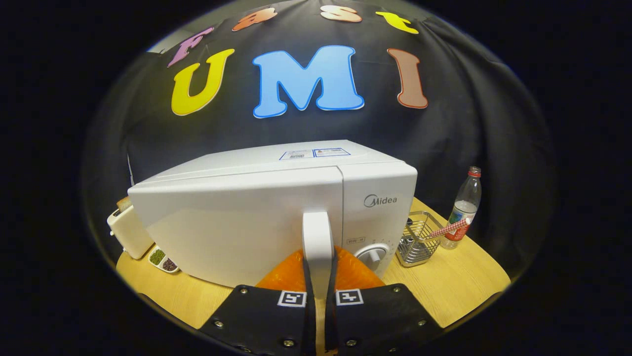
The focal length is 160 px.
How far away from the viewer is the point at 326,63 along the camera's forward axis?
1.202 ft

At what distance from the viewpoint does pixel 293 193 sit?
119mm

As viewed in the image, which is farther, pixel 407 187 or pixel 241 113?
pixel 241 113

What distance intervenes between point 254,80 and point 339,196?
524 millimetres

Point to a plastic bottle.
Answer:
(464, 207)

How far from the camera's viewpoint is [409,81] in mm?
378

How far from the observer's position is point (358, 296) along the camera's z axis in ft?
0.210

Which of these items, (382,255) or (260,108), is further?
(260,108)

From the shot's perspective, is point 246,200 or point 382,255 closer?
point 246,200

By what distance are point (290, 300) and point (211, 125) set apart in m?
0.589

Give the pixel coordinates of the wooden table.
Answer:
(444, 291)

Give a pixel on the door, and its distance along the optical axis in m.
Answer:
[232, 232], 0.130 m

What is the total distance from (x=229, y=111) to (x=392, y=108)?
0.528 metres

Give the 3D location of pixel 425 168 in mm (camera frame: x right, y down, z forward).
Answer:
(380, -65, 494)

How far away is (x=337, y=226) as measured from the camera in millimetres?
132

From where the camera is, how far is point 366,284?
0.080 m

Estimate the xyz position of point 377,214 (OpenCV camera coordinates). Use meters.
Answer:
(0.049, 0.029, 0.130)

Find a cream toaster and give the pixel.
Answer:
(129, 232)

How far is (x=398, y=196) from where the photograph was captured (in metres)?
0.125

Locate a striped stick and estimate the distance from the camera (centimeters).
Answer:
(449,228), 19.9 centimeters

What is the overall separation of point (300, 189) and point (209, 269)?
20.6 cm

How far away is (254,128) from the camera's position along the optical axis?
17.62 inches

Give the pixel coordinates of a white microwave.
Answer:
(247, 217)
